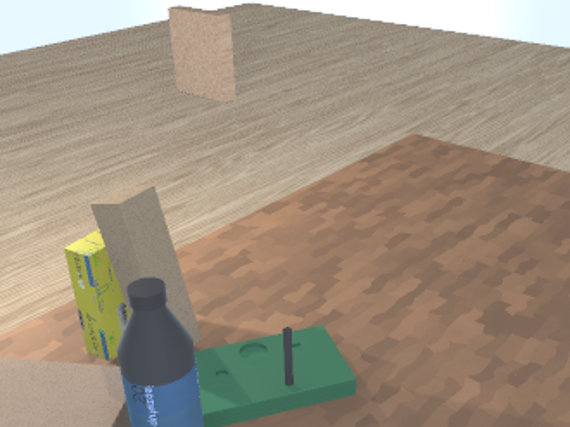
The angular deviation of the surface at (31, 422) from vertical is 90°.
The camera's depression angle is 26°.
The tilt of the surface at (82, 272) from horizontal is 90°.
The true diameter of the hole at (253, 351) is 3 cm.
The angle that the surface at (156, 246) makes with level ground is 77°.
